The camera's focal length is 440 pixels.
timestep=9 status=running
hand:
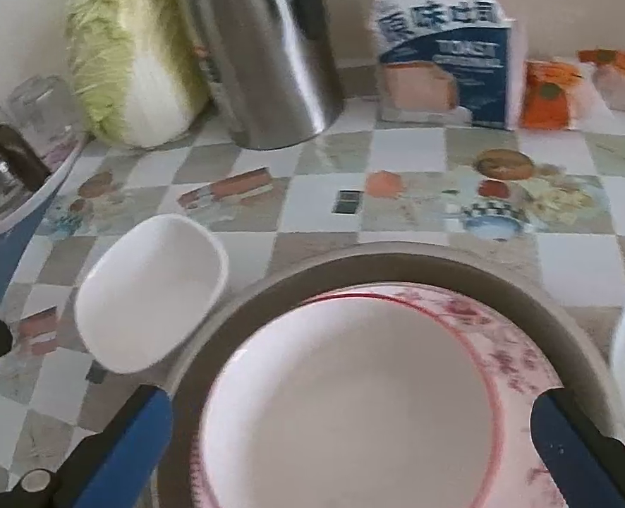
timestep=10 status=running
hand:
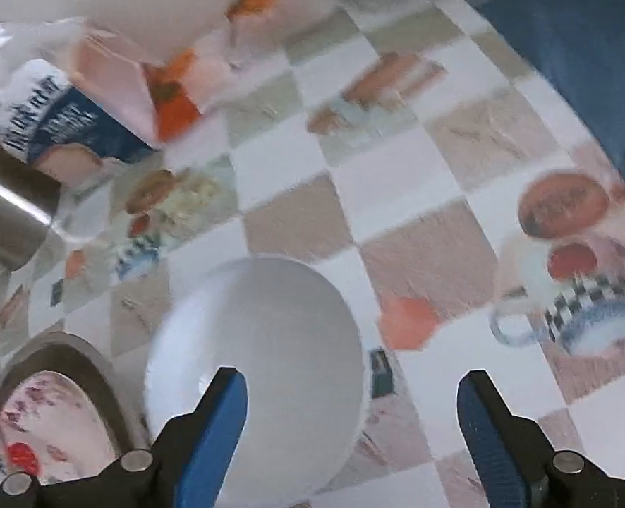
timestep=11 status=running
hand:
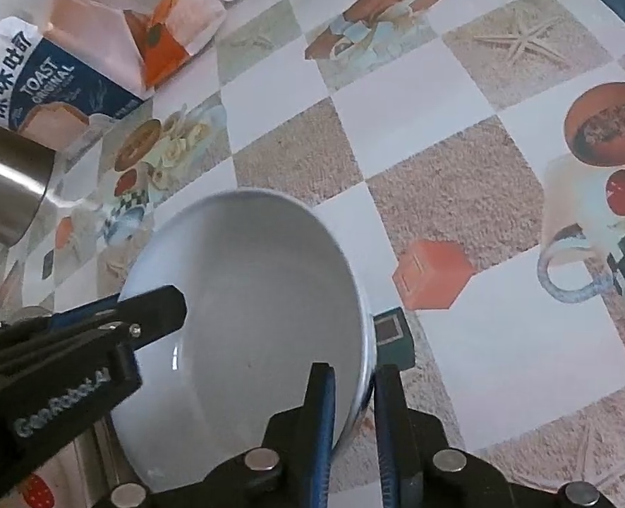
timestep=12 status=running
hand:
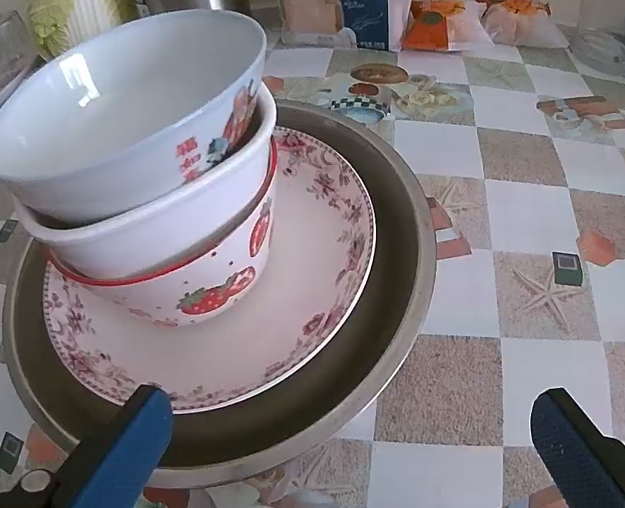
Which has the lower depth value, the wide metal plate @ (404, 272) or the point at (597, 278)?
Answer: the wide metal plate @ (404, 272)
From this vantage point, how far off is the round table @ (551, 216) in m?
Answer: 0.265 metres
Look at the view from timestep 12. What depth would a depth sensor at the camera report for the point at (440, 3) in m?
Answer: 0.387 metres
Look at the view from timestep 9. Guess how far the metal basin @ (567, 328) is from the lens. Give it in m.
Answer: 0.183 metres
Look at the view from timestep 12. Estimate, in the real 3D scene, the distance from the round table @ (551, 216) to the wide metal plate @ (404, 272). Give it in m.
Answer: 0.151 metres
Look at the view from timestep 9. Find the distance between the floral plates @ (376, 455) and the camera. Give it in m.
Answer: 0.195 metres
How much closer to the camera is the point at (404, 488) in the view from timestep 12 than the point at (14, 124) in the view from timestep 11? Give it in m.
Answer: 0.122 metres
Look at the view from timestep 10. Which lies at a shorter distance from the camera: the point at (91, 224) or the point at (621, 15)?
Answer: the point at (621, 15)
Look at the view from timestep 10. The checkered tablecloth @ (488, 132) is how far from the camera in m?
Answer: 0.236 metres
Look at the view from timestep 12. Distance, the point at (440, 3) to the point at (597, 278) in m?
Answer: 0.325 metres
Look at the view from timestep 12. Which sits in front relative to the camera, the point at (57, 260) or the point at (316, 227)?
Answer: the point at (57, 260)
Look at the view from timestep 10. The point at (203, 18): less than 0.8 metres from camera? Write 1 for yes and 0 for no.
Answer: 1
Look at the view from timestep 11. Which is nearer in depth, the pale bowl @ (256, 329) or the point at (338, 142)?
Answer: the pale bowl @ (256, 329)
